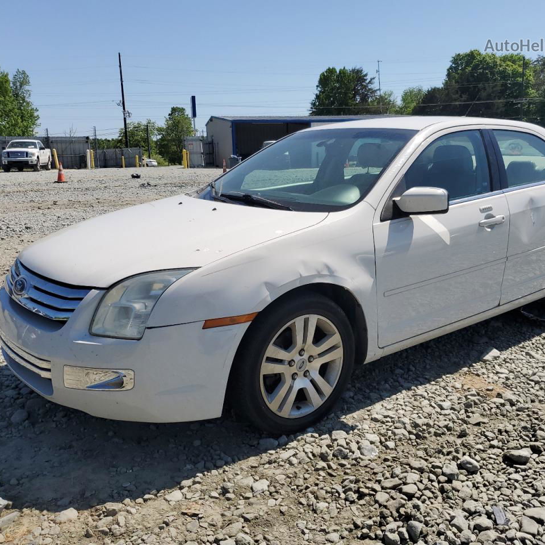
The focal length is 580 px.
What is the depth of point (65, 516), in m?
2.504
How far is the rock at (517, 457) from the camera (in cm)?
293.8
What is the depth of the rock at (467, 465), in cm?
286.9
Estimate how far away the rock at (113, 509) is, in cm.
255.5
